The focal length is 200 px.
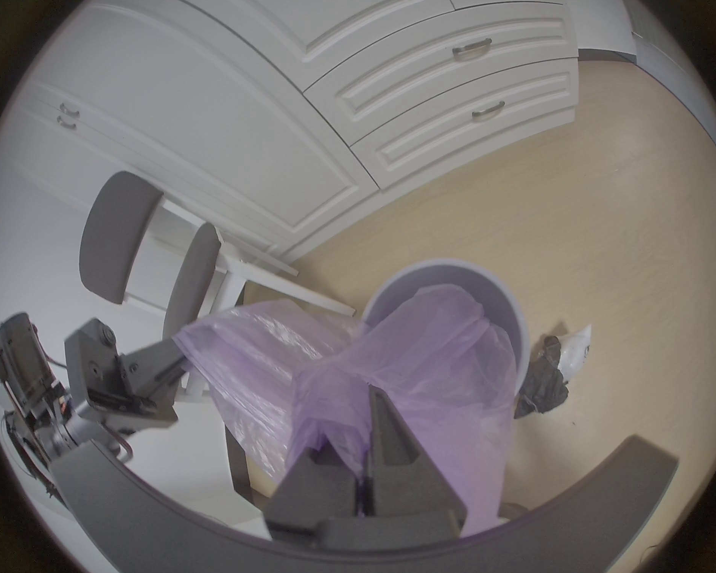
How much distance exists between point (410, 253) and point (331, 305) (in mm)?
274

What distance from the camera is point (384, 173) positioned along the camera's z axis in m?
0.55

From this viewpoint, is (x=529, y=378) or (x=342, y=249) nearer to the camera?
(x=529, y=378)

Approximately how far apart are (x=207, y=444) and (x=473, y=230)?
4.358 ft

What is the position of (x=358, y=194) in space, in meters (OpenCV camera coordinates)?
(0.003, -0.302, 0.610)

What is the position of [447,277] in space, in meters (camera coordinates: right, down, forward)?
(0.133, -0.013, 0.275)

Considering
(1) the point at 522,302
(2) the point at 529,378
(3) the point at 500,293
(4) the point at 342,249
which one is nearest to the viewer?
(3) the point at 500,293

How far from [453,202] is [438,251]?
17.4 cm

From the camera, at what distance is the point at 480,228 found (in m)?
0.46

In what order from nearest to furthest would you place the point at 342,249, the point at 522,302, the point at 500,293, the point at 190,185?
the point at 500,293 < the point at 522,302 < the point at 190,185 < the point at 342,249

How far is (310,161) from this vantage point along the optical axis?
1.573 ft

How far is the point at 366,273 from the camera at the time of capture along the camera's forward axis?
0.63 m

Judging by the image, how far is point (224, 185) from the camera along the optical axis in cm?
47.4

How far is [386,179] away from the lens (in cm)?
56.7

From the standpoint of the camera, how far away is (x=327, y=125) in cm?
39.8

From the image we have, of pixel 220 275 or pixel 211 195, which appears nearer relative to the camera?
pixel 220 275

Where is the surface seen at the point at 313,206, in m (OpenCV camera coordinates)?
(-0.150, -0.269, 0.624)

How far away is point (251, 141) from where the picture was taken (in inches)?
15.27

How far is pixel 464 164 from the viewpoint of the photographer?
0.54 metres

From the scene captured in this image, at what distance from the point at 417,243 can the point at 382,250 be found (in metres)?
0.12

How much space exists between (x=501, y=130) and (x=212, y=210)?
37.74 inches

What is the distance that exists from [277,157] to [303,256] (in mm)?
469

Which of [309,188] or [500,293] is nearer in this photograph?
[500,293]
